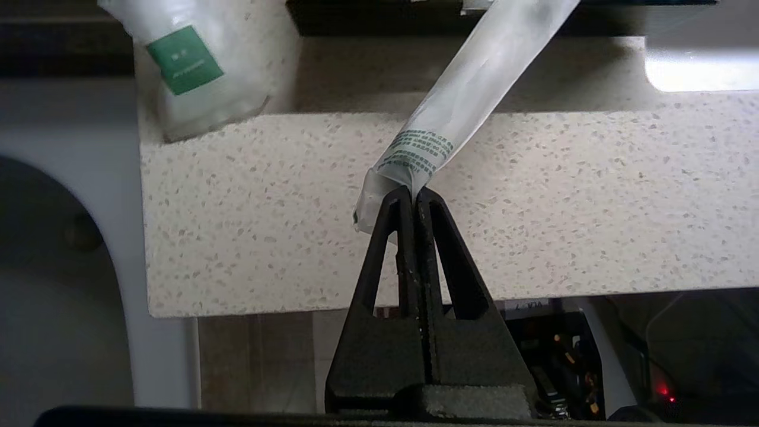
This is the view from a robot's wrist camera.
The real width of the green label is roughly 3 centimeters.
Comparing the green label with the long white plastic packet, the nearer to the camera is the long white plastic packet.
